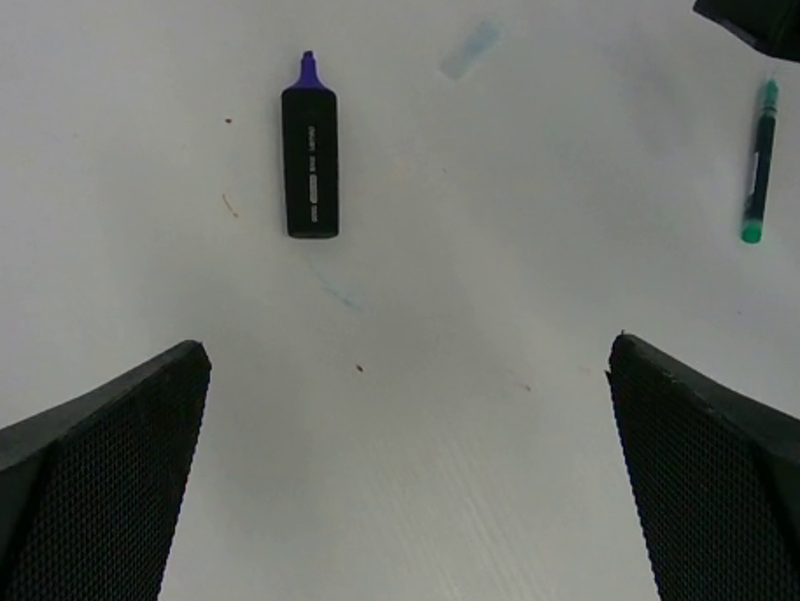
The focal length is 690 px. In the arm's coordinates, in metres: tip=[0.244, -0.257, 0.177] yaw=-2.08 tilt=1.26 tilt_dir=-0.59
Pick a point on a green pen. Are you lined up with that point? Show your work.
Green pen: at (764, 132)
Where the gripper would land if lowered vertically: (316, 443)
Gap right in the image ≈ 0.260 m
Gap up in the image ≈ 0.189 m
Image right, in the arm's axes = (cos(yaw), sin(yaw)) = (cos(-2.08), sin(-2.08)) = (-0.487, -0.873)
Image up, in the arm's axes = (-sin(yaw), cos(yaw)) = (0.873, -0.487)
Move = gap right × image right + gap up × image up = 0.260 × (-0.487, -0.873) + 0.189 × (0.873, -0.487) = (0.038, -0.319) m
Target = tip + move = (0.244, -0.257) + (0.038, -0.319) = (0.282, -0.576) m
Distance to move = √(0.038² + (-0.319)²) = 0.321 m
Lined up (within 0.02 m)? 0.321 ≥ 0.02, so no
